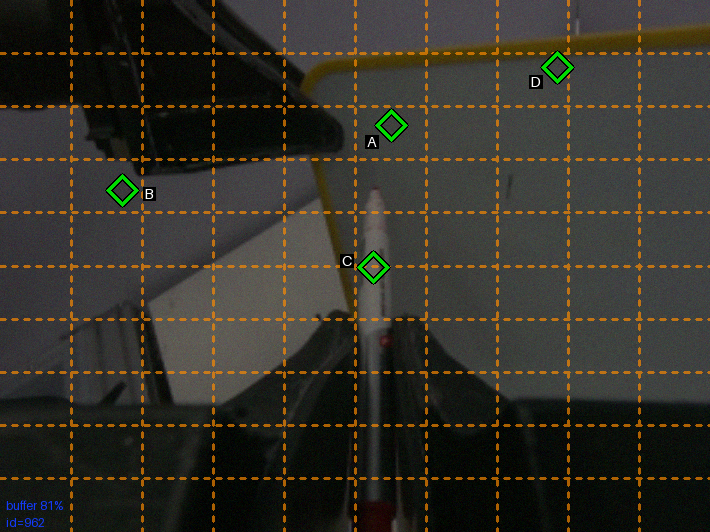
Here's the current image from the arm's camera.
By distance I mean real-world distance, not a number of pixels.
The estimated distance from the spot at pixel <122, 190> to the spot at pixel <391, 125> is 17.1 in.
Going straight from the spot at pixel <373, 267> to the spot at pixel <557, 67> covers 3.8 in.
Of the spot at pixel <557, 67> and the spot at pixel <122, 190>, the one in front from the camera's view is the spot at pixel <557, 67>.
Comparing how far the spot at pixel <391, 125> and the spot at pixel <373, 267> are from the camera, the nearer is the spot at pixel <373, 267>.
